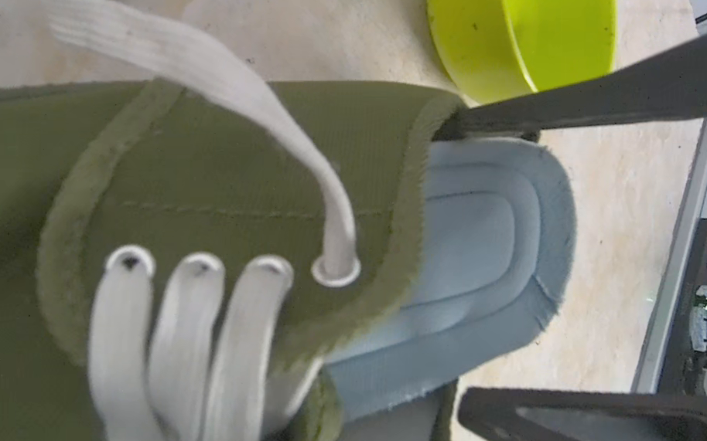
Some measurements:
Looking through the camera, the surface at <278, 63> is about 7.0 inches away.
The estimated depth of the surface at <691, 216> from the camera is 20.6 inches.
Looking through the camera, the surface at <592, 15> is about 10.4 inches away.
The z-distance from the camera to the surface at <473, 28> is 8.1 inches.
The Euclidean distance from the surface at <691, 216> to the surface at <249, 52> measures 19.3 inches.
